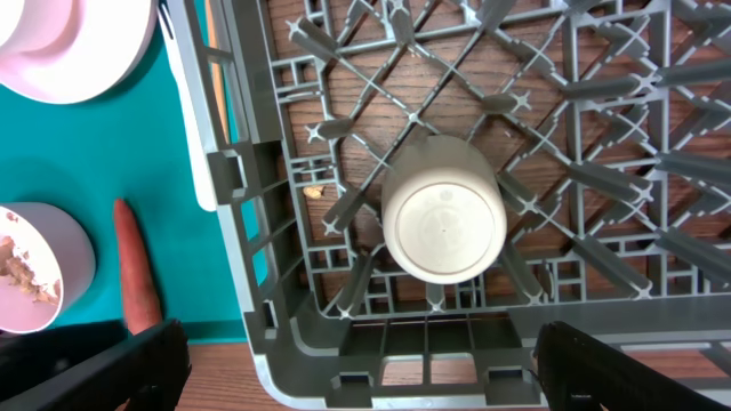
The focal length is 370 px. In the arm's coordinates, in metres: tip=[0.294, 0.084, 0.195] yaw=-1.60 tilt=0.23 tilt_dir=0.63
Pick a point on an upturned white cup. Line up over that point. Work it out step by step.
Upturned white cup: at (443, 223)
Going straight down, the gripper lands at: (387, 234)
Error right in the picture ~ 0.025 m
Error up in the picture ~ 0.007 m
Picture right, in the arm's axes = (cos(yaw), sin(yaw)) = (cos(-1.60), sin(-1.60)) = (-0.029, -1.000)
Picture up, in the arm's axes = (-sin(yaw), cos(yaw)) = (1.000, -0.029)
Move = error right * picture right + error up * picture up = 0.025 * (-0.029, -1.000) + 0.007 * (1.000, -0.029) = (0.006, -0.025) m
Goal = tip + move = (0.294, 0.084) + (0.006, -0.025) = (0.300, 0.059) m
Length of the move = sqrt(0.006**2 + (-0.025)**2) = 0.026 m
Lined up before the move (within 0.02 m)? 0.026 >= 0.02, so no
